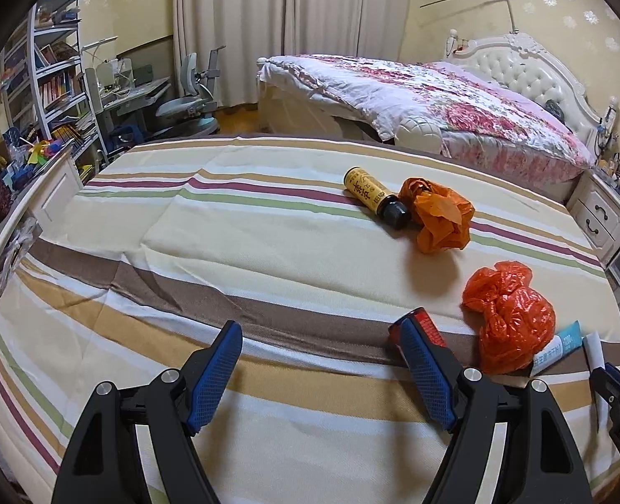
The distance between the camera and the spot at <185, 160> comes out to 29 centimetres.
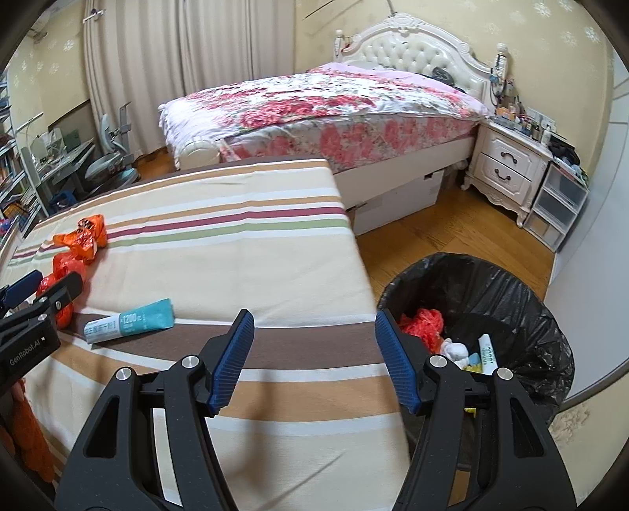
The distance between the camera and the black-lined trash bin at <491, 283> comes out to 27 centimetres.
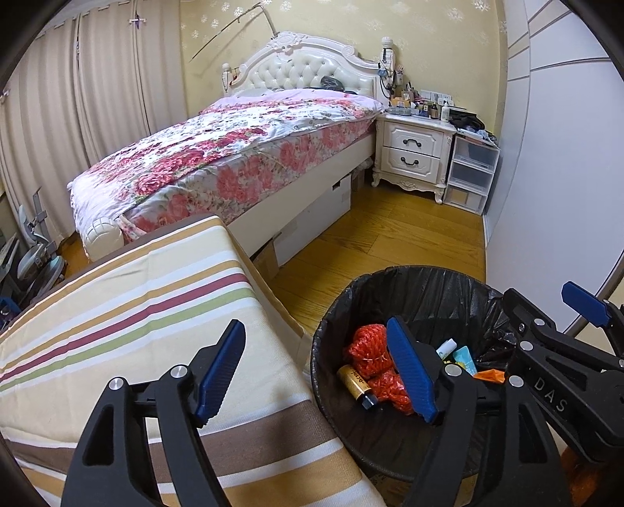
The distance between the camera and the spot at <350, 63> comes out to 141 centimetres.
